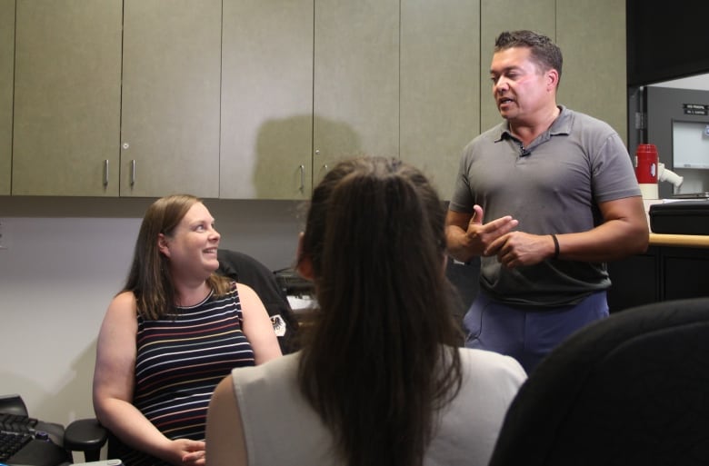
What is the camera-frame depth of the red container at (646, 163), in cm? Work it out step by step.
Edges: (646, 143), (645, 184)
Physical size across the line of sight ≈ 19.2 cm
Size in the image = √((646 - 645)² + (184 - 143)²) = 41 px
Focal length ≈ 630 px
Depth = focal length · physical size / size in the image = 630 · 19.2 / 41 = 295.0 cm
